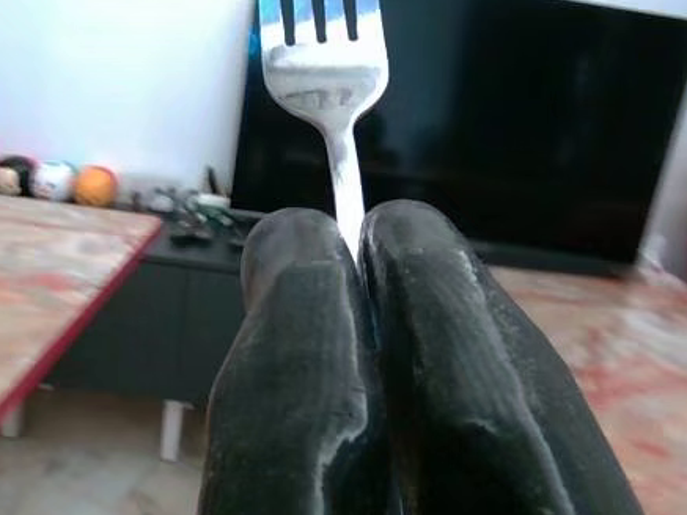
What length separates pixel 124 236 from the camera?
34.65 inches

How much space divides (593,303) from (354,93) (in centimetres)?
88.0

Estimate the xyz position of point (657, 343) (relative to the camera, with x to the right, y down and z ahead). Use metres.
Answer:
(0.377, 0.103, 0.796)

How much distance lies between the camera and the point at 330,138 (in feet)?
0.38

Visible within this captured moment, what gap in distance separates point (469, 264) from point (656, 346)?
79.4 centimetres

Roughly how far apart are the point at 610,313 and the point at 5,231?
82.8cm

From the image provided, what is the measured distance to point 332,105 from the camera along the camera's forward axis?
0.12m

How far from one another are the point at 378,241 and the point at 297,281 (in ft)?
0.06

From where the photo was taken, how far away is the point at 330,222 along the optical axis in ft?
0.31

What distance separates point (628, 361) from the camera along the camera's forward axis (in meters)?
0.71

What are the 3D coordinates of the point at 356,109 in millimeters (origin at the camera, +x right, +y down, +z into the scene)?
(2, -27, 116)

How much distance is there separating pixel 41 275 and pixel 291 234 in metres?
0.67

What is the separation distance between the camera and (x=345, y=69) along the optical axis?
0.12 metres

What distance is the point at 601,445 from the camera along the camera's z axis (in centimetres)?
6.8

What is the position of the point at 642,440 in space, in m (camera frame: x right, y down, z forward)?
(0.241, 0.148, 0.535)

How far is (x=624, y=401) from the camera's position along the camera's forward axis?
1.980 feet

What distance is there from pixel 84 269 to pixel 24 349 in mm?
234

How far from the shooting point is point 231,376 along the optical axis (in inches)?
2.54
